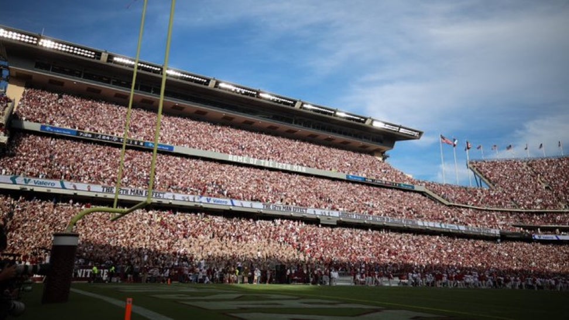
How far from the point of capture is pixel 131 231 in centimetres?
2714

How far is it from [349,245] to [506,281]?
15.4m

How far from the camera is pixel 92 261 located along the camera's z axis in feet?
73.5

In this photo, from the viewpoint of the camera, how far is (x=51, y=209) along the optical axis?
1056 inches

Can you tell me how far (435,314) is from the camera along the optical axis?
9234mm

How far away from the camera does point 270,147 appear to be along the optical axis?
48.3 meters

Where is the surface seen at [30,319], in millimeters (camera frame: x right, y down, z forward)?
(-4670, 2941, 6664)

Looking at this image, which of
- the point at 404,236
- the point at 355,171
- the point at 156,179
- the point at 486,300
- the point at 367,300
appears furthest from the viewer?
the point at 355,171

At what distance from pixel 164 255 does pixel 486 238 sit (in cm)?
4427

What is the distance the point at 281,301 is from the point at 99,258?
16.2 metres

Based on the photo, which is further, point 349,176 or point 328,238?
point 349,176

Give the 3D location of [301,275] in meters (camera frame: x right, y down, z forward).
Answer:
(1.26, 8.70, 27.31)

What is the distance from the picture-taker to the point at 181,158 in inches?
1553

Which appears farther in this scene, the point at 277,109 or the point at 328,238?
the point at 277,109

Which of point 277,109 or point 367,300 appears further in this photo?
point 277,109

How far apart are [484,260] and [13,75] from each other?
56.6m

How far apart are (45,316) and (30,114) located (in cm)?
3415

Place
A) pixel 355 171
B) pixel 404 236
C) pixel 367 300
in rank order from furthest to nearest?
pixel 355 171
pixel 404 236
pixel 367 300

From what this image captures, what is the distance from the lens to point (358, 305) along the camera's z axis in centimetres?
1115

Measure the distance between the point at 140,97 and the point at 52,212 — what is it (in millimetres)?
21505

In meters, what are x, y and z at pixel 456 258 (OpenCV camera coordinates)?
(19.48, 11.22, 41.06)

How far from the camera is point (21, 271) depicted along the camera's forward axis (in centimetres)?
598

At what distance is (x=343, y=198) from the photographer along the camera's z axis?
1750 inches
